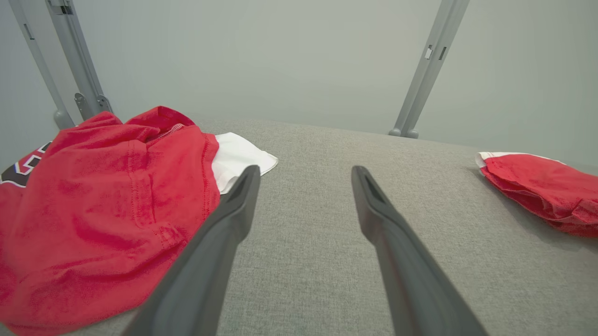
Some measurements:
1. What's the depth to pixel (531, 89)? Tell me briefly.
The camera is separated from pixel (531, 89) by 26.1 inches.
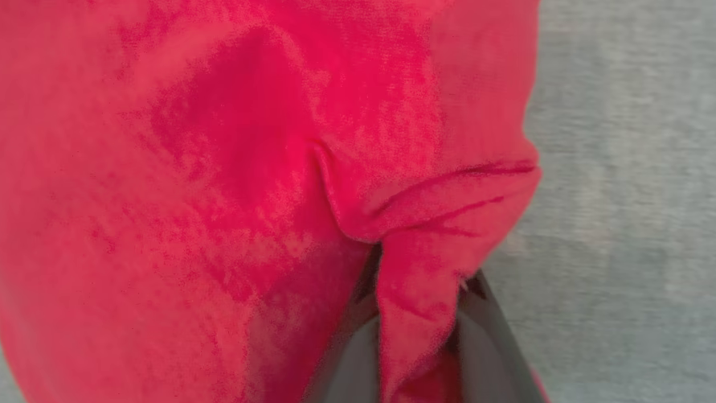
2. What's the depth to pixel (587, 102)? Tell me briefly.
The camera is separated from pixel (587, 102) by 4.0 inches.
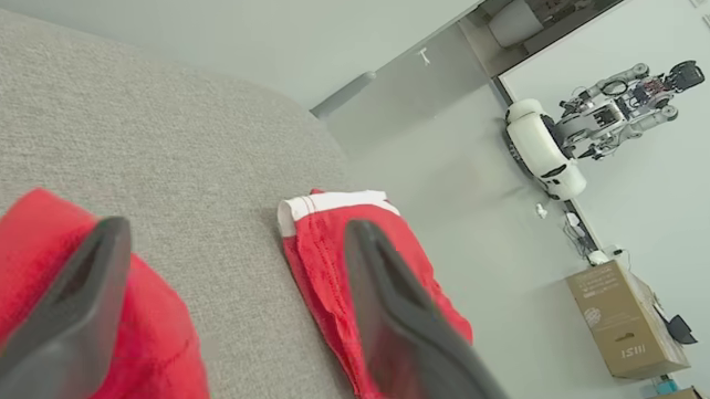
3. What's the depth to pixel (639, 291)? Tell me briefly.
The camera is separated from pixel (639, 291) by 128.9 inches.
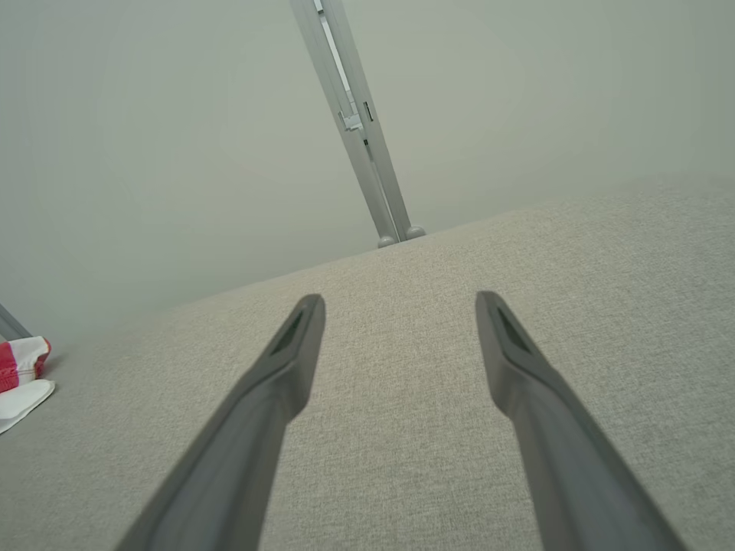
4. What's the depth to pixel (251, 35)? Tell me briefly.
The camera is separated from pixel (251, 35) by 25.0 inches.
